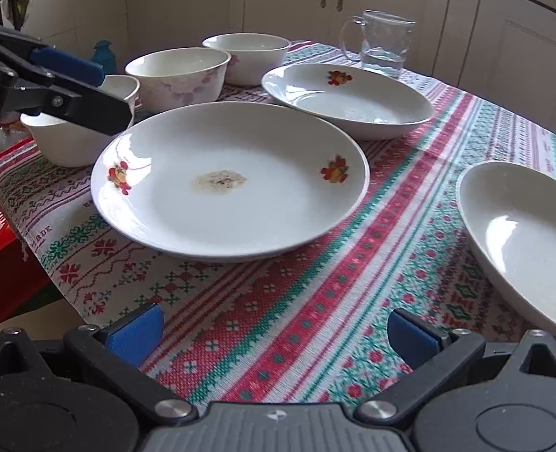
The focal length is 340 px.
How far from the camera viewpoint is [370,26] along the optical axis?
0.421m

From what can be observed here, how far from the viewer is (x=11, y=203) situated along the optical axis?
0.224 m

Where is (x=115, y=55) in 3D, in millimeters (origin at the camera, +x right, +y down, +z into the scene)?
(-868, -912, 1563)

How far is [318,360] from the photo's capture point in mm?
152

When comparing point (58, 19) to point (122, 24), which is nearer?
point (58, 19)

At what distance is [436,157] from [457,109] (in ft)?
0.575

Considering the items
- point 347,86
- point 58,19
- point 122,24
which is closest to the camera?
point 347,86

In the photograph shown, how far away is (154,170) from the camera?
9.72 inches

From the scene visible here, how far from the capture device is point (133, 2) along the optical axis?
142.8 cm

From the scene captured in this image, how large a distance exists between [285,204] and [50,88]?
159mm

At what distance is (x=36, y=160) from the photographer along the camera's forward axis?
271 mm

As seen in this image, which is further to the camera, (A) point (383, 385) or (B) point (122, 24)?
(B) point (122, 24)

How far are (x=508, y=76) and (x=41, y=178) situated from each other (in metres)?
1.068

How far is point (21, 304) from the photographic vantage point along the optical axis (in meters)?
0.384

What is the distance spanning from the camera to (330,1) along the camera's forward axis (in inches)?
37.50

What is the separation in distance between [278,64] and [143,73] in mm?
158

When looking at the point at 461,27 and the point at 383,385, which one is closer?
the point at 383,385

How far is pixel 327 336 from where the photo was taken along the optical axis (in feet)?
0.533

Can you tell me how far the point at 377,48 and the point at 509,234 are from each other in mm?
337

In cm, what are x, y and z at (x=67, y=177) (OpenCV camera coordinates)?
(-17.5, -4.1, 25.0)

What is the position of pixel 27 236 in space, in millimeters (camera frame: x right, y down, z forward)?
(-178, 7, 201)

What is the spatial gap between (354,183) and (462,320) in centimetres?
10.6

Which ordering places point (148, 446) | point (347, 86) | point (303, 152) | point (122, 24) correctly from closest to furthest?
point (148, 446), point (303, 152), point (347, 86), point (122, 24)
